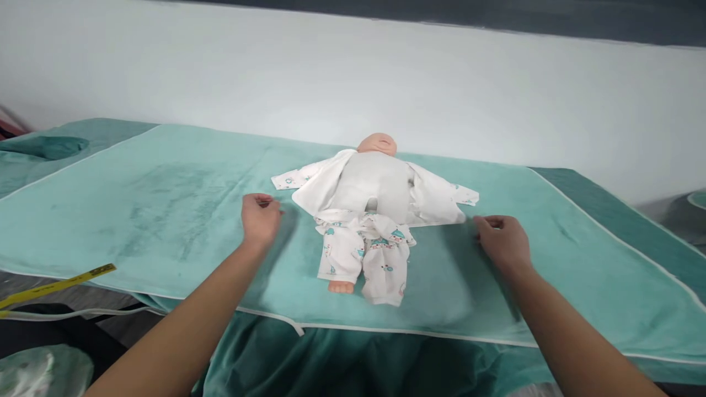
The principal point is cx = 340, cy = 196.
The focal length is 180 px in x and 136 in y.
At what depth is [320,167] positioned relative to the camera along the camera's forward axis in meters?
0.439

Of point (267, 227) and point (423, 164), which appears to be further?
point (423, 164)

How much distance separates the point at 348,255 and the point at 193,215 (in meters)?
0.330

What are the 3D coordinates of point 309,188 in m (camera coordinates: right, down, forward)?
(-0.072, -0.024, 0.420)

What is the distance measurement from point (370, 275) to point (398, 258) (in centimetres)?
5.5

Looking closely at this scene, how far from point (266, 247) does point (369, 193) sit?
21.7 cm

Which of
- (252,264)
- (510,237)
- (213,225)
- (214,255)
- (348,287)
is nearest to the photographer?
(348,287)

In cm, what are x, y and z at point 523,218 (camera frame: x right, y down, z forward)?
(41.9, 6.6, 41.2)

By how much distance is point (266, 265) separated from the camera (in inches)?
12.75

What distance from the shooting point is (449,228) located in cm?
37.1

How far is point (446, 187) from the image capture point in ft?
1.409

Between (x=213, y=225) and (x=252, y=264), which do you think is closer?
(x=252, y=264)

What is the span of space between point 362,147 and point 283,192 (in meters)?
0.256

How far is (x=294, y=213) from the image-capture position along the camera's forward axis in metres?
0.400

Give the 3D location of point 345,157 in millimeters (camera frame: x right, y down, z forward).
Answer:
(11, -122, 423)

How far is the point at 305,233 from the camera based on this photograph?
354 millimetres

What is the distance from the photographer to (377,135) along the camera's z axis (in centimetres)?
46.0

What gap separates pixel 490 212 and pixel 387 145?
320 mm

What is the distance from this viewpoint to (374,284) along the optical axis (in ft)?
0.783

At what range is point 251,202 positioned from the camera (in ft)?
1.057

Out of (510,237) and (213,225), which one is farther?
(213,225)

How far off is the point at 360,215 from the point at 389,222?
4.5 centimetres

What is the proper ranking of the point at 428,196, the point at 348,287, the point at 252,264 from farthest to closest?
the point at 428,196 > the point at 252,264 > the point at 348,287
